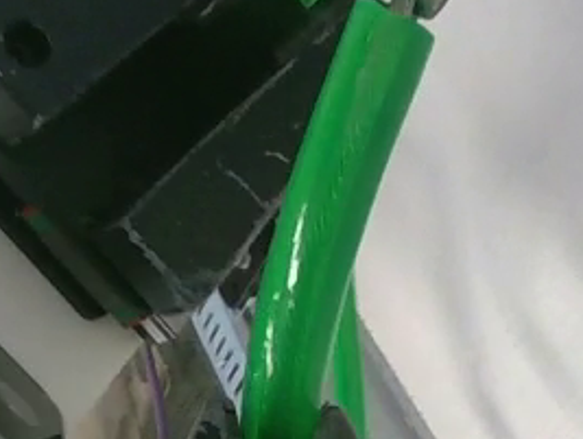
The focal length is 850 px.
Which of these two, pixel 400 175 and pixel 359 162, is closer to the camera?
pixel 359 162

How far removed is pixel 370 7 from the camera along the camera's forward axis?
120 mm

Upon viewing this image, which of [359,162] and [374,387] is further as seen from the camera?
[374,387]

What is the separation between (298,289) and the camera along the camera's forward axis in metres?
0.119

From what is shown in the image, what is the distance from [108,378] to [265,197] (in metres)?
0.046

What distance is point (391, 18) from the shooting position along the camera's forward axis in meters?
0.119

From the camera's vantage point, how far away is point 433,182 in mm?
411

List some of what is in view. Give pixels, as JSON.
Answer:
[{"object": "green cable", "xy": [319, 337]}]

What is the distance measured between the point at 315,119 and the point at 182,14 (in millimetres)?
45

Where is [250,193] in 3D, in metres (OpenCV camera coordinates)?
(-0.008, -0.005, 0.158)

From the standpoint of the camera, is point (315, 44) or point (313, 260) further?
point (315, 44)

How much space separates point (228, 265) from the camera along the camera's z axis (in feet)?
0.506

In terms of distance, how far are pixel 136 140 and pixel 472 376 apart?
0.862 ft

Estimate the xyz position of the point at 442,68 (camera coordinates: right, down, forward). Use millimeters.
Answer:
(71, -70, 412)

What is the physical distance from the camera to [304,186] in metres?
0.119

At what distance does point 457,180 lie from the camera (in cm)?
39.9

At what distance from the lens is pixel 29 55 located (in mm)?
142
